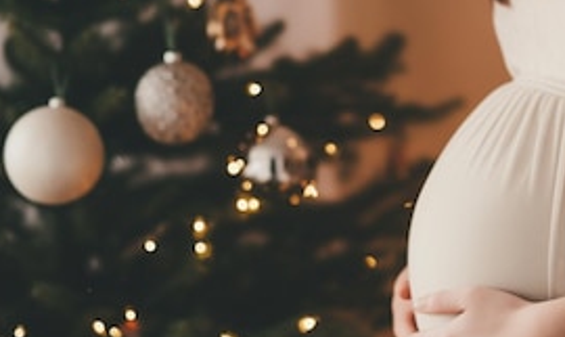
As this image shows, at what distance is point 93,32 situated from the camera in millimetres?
1059

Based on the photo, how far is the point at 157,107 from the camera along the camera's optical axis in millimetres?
1038

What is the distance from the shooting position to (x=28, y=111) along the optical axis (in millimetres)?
1102

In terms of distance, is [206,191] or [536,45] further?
[206,191]

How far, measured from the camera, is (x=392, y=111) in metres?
1.22

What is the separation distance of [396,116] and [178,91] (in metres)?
0.33

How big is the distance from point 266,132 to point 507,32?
30cm

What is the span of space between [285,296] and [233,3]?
36 centimetres

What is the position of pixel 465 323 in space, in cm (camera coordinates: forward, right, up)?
(79, 16, -13)

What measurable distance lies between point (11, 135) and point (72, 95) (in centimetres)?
14

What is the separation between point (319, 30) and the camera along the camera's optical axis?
2.09 metres

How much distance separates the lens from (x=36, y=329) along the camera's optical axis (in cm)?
111

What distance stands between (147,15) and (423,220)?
1.62ft

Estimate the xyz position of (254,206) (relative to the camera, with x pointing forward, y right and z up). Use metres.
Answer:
(1.12, -0.03, -0.04)

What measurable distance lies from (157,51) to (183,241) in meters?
0.24

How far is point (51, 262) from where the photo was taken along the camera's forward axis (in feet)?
3.70

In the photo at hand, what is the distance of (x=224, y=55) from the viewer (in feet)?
3.79

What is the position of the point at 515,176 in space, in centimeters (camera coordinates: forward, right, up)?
(81, 21, -1)

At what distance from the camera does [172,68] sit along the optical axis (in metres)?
1.04

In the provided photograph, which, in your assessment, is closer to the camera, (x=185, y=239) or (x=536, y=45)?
(x=536, y=45)

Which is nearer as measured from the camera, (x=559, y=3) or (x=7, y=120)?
(x=559, y=3)
